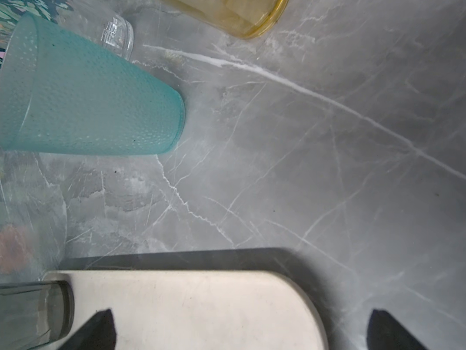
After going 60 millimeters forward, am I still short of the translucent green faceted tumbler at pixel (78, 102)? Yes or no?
yes
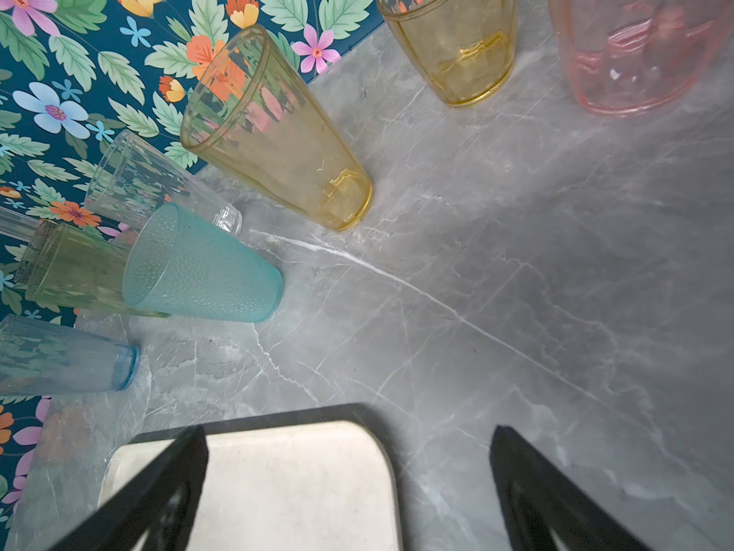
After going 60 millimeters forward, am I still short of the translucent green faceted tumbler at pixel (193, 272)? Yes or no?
yes
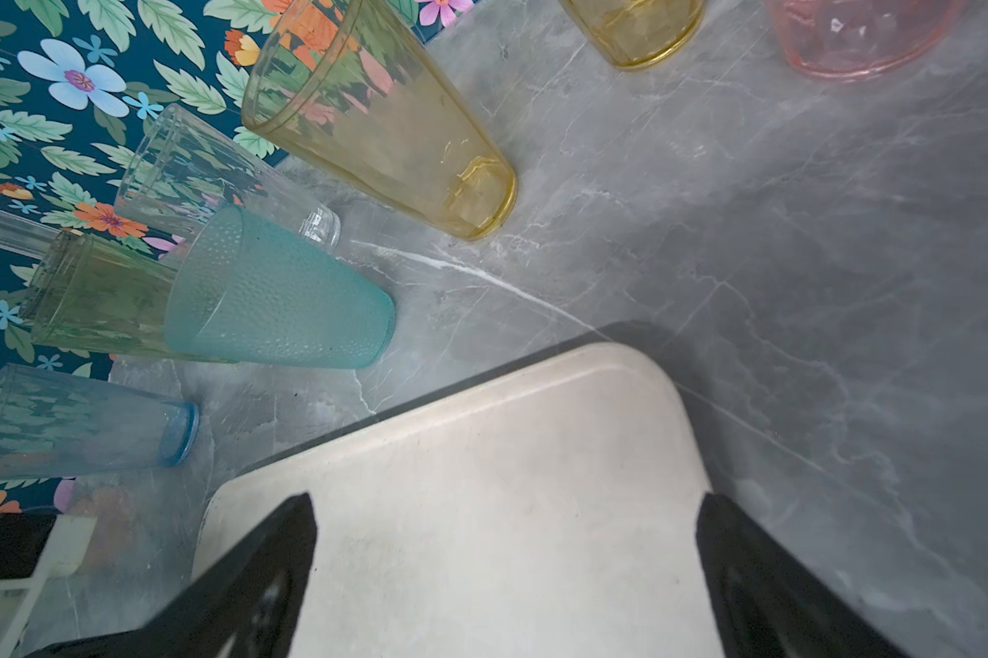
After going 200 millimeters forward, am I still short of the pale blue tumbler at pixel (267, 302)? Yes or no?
no
